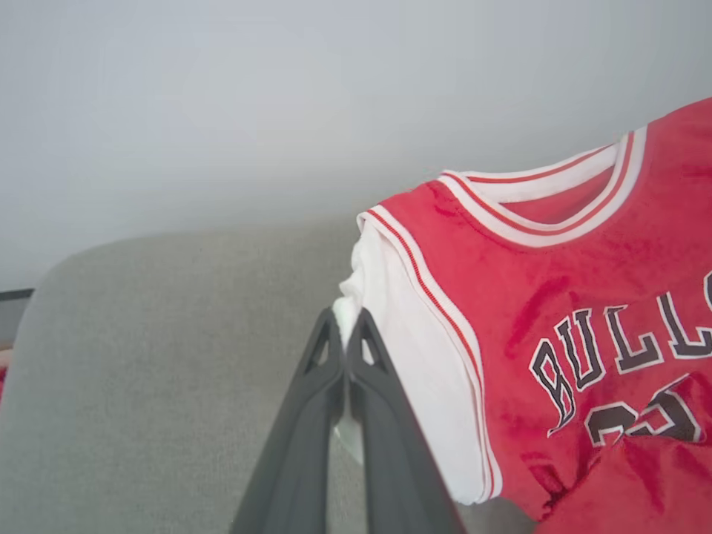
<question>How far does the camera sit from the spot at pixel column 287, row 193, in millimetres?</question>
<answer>567 mm.</answer>
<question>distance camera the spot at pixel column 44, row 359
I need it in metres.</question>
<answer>0.331 m.</answer>
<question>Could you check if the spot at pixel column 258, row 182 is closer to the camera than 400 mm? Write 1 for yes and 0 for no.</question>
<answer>0</answer>
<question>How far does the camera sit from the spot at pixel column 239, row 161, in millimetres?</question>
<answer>499 mm.</answer>
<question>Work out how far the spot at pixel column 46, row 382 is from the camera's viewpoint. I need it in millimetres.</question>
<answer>319 mm.</answer>
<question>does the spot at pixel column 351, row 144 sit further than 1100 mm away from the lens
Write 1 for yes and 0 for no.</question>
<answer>0</answer>
